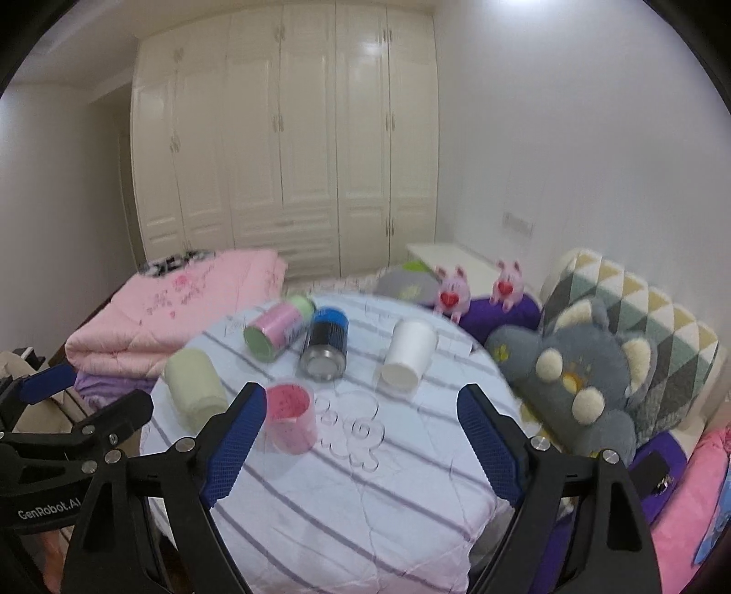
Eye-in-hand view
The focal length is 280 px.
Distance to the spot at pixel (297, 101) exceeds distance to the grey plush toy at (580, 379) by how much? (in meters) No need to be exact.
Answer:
0.96
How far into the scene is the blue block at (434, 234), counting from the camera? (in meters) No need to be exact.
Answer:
not found
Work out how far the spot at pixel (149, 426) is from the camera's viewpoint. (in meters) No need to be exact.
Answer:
0.29
